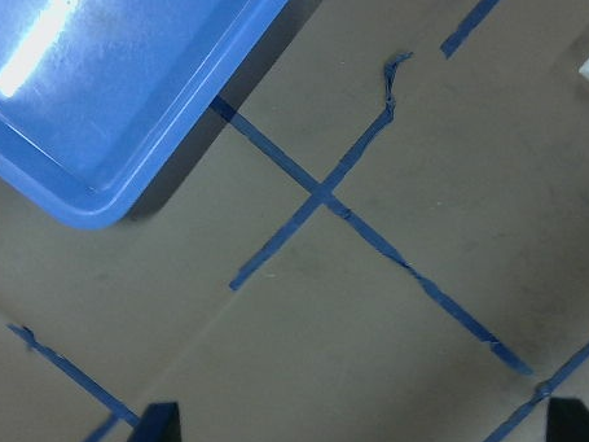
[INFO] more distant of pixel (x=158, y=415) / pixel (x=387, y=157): Pixel (x=387, y=157).
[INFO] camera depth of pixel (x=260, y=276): 46.5 centimetres.
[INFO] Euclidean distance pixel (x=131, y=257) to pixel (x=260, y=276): 10.1 centimetres.
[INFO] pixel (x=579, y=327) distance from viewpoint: 45.9 centimetres.
